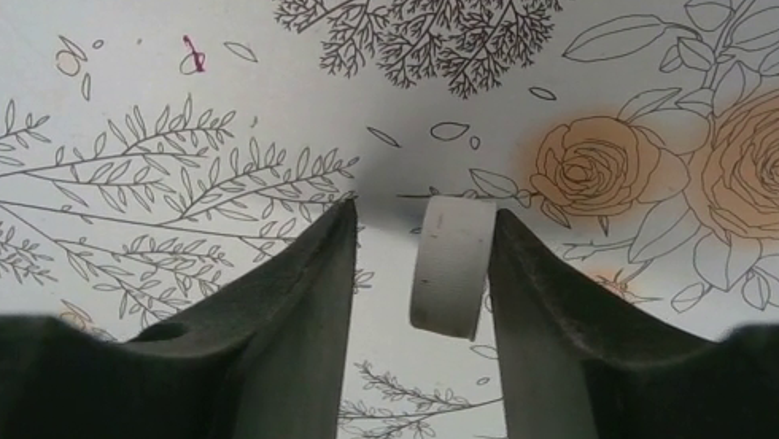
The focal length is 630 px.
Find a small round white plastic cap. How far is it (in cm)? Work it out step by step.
Location: (458, 229)
Opposite edges: (440, 333), (462, 199)
Size in pixels = √((462 - 440)² + (333 - 199)²) = 136 px
Real size ≈ 2.9 cm
Depth = focal length · real size / size in pixels = 630 · 2.9 / 136 = 13.4 cm
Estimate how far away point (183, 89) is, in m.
0.14
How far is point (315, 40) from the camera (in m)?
0.14
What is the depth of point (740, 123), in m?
0.13
